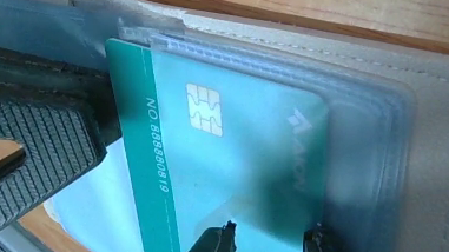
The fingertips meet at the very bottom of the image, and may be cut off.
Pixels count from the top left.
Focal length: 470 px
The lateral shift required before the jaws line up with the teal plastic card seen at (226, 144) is 9 mm left.
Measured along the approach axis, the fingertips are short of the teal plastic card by 9 mm.
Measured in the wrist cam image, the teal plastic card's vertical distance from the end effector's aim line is 20 mm up.
